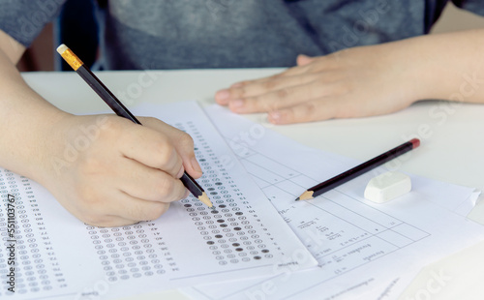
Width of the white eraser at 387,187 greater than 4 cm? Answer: Nope.
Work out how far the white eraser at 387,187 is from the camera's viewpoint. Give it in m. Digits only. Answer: 0.65
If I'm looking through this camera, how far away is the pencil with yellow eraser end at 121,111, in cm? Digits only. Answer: 63
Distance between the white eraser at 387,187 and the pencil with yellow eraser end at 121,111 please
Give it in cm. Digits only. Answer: 19
